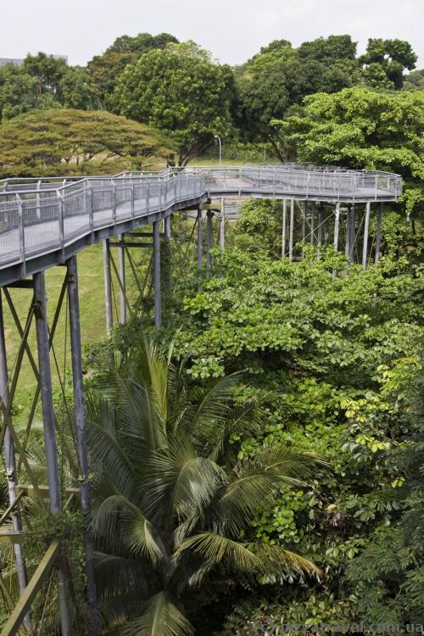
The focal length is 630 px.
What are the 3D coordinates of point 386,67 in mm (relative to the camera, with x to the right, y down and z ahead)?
(18492, -26591, 66375)

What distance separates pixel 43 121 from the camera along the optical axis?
36812 mm

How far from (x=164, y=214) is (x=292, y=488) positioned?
863cm

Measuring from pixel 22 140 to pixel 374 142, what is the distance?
19348mm

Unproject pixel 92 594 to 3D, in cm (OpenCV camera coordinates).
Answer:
(-171, 396, 897)

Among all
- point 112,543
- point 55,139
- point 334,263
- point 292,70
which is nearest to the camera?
point 112,543

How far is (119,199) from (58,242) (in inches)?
185

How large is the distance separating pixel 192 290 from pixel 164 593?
796 cm

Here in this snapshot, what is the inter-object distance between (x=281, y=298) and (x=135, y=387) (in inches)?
194

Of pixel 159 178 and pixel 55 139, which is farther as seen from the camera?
pixel 55 139

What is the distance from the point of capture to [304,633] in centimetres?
866

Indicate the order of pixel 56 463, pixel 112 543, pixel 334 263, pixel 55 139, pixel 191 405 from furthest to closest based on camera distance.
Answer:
pixel 55 139, pixel 334 263, pixel 191 405, pixel 112 543, pixel 56 463

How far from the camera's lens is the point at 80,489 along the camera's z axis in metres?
9.18

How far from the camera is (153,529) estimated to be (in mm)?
9242

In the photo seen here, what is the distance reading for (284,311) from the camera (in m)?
12.9

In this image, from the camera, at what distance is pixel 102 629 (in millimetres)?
9742

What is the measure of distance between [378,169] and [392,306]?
1639 centimetres

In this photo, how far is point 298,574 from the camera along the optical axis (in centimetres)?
965

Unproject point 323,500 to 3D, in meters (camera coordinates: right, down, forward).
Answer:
(1.84, 3.02, 10.34)

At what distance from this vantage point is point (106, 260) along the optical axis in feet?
48.3

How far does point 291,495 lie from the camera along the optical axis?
9.80 m

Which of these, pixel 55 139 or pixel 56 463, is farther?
pixel 55 139

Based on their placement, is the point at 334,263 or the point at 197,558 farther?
the point at 334,263
